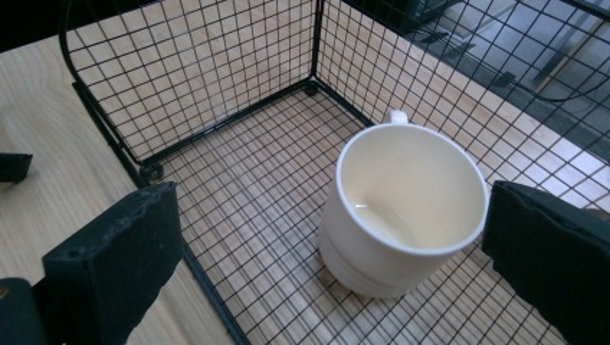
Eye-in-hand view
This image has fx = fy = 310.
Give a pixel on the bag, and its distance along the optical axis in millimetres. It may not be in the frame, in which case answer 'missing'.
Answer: missing
Find a white cup and give the pixel. It may not be in the frame, in which case answer 'missing'.
Answer: (402, 209)
Please tell me whether the spot at pixel (16, 199) or the spot at pixel (199, 15) is farther from the camera.
Answer: My answer is the spot at pixel (199, 15).
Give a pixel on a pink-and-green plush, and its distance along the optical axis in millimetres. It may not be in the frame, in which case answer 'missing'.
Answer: missing
